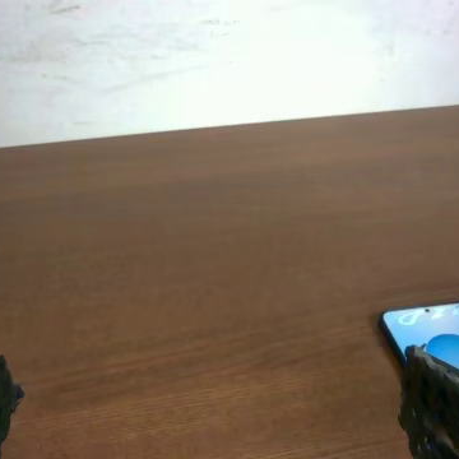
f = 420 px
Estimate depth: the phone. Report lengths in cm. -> 29.8
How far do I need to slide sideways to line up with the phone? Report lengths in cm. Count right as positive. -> 17.3
